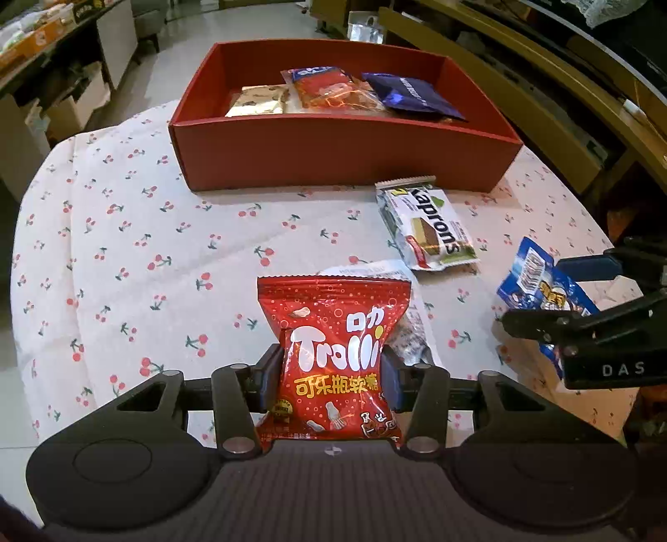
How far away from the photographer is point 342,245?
225 millimetres

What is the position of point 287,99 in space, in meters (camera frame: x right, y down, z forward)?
(-0.038, -0.153, 0.229)

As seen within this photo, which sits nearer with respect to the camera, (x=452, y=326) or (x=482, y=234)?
(x=452, y=326)

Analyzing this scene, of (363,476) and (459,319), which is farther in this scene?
(459,319)

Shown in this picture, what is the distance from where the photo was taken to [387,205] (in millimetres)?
232

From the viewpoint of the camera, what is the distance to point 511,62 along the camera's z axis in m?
0.40

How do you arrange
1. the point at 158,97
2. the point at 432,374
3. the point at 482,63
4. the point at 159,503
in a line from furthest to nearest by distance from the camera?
the point at 158,97 → the point at 482,63 → the point at 432,374 → the point at 159,503

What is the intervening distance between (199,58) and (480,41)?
45.71 inches

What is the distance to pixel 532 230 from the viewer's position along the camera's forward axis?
0.26 metres

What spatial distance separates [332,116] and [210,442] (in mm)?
221

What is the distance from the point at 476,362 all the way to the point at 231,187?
9.06 inches

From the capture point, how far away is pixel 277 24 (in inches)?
50.92

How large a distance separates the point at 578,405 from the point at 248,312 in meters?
0.27

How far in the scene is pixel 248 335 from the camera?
18.6 cm

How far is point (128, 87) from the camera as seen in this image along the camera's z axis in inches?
34.06

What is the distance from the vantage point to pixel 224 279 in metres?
0.20

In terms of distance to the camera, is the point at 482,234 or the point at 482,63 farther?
the point at 482,63

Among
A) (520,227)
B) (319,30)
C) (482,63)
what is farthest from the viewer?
(319,30)

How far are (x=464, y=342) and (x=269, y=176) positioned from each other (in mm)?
192

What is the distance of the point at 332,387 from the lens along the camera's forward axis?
0.443 feet

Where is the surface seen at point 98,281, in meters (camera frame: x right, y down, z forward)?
(-0.178, 0.000, 0.188)

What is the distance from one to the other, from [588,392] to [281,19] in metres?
2.12

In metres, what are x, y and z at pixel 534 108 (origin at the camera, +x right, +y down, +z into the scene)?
(0.310, -0.265, 0.350)
